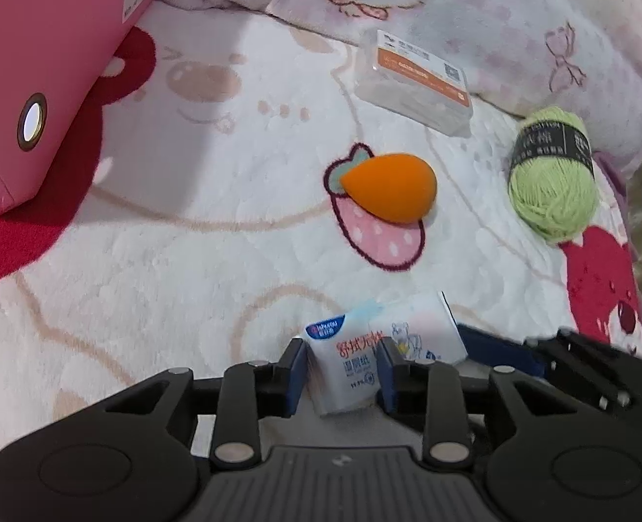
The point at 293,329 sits 17 cm from the camera.
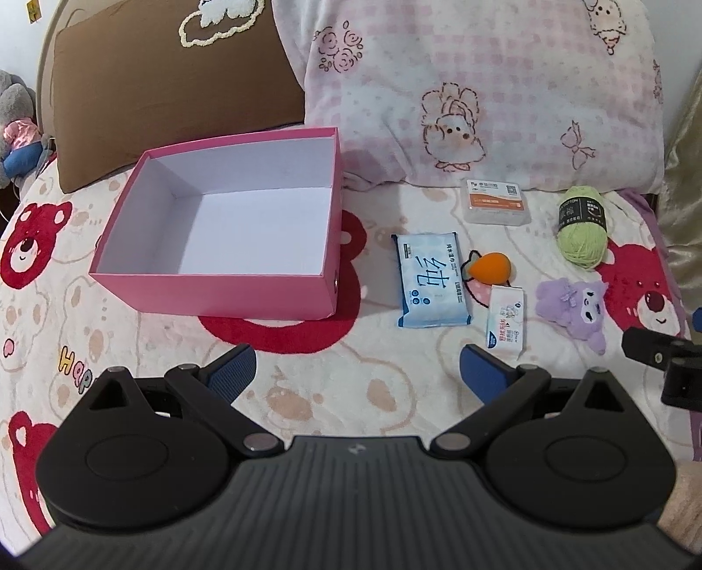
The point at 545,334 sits 35 cm from the camera.
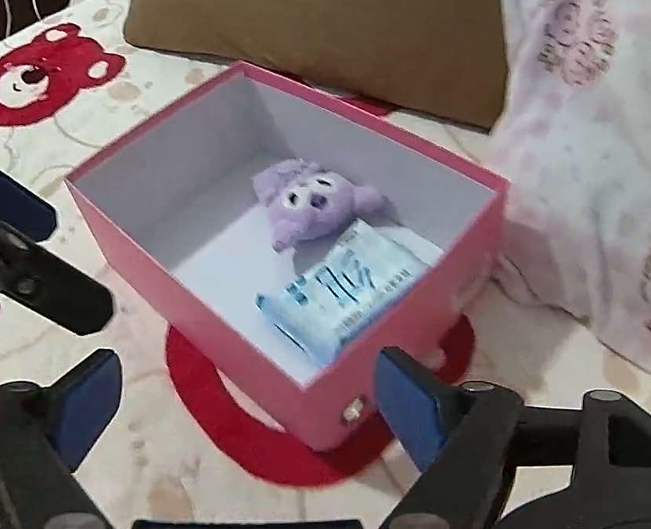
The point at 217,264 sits 50 cm from the camera.
